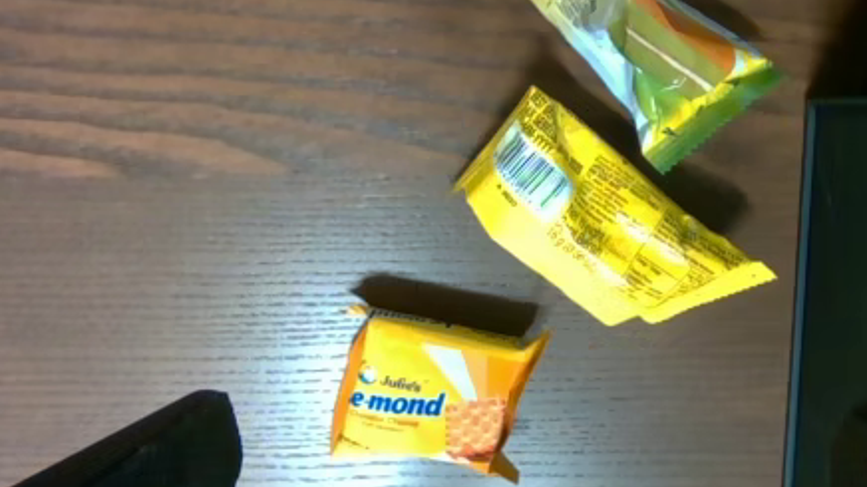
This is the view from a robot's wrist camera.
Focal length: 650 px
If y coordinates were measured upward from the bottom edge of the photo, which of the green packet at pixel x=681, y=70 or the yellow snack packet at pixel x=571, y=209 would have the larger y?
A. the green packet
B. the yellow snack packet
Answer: A
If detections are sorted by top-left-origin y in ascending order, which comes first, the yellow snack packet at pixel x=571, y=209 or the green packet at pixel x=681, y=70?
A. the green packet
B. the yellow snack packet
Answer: A
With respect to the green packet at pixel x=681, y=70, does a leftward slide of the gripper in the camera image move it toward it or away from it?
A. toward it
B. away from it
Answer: B
